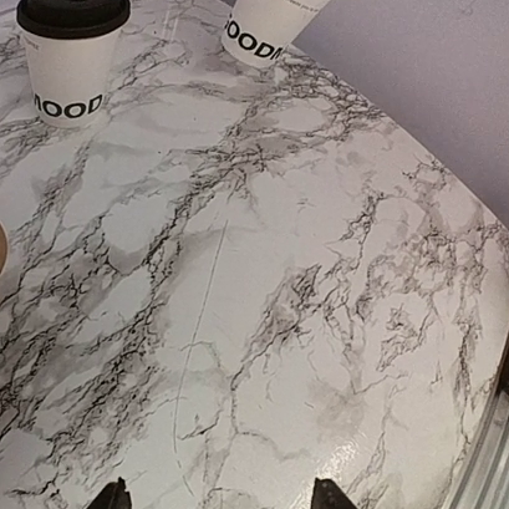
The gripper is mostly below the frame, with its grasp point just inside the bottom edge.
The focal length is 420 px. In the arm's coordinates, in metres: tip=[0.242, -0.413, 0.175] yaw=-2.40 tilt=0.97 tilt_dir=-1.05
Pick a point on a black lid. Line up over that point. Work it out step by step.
Black lid: pixel (64, 6)
Spot straight below the gripper: (142, 496)
Gap right in the picture: about -0.101 m
Gap up in the picture: about 0.293 m
Picture right, in the arm's axes = (cos(yaw), sin(yaw)) = (cos(-2.40), sin(-2.40)) = (-0.737, -0.675)
Picture up, in the arm's axes = (-sin(yaw), cos(yaw)) = (0.675, -0.737)
Move = gap right * picture right + gap up * picture up = -0.101 * (-0.737, -0.675) + 0.293 * (0.675, -0.737) = (0.272, -0.148) m
Goal = tip + move = (0.242, -0.413) + (0.272, -0.148) = (0.514, -0.561) m
Distance to move = sqrt(0.272^2 + (-0.148)^2) = 0.310 m
Already lined up (within 0.02 m)? 0.310 >= 0.02, so no
